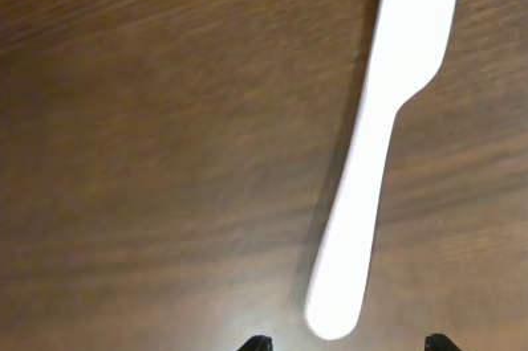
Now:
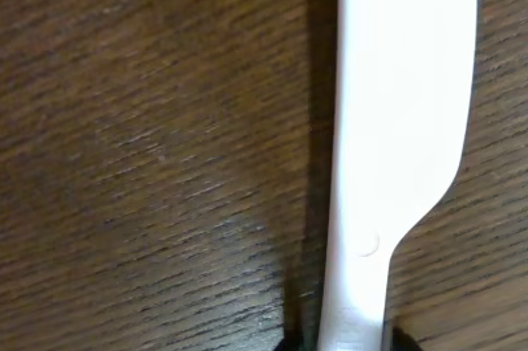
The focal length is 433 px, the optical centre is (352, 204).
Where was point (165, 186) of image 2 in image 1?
[278, 59]
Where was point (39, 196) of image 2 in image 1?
[206, 58]
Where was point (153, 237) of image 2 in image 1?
[265, 92]
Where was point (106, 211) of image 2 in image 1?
[242, 72]
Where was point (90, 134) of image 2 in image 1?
[244, 23]
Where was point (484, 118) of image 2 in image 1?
[464, 36]
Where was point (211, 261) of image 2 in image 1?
[296, 111]
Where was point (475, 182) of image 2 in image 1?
[456, 76]
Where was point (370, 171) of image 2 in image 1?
[396, 58]
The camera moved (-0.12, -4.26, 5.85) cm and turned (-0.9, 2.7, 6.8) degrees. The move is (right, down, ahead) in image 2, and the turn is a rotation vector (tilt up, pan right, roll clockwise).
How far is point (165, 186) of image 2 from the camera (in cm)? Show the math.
In image 1: (278, 59)
Lens distortion: small
Without the rotation = (278, 59) rotated by (0.9, -2.7, -6.8) degrees = (239, 61)
Disparity in y = 61 − 186 = -125 px
Pixels from centre = 61 − 204 = -143 px
Depth = (focal length × move down − pixels from centre × move ahead) ÷ disparity = (433 × (-4.26) − (-143) × 5.85) ÷ (-125) = (-1844.58 − (-836.55)) ÷ (-125) = -1008.03 ÷ (-125) = 8.1 cm
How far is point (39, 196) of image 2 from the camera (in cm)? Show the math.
In image 1: (206, 58)
Lens distortion: small
Without the rotation = (206, 58) rotated by (0.9, -2.7, -6.8) degrees = (165, 68)
Disparity in y = 68 − 196 = -128 px
Pixels from centre = 68 − 204 = -136 px
Depth = (focal length × move down − pixels from centre × move ahead) ÷ disparity = (433 × (-4.26) − (-136) × 5.85) ÷ (-128) = (-1844.58 − (-795.6)) ÷ (-128) = -1048.98 ÷ (-128) = 8.2 cm
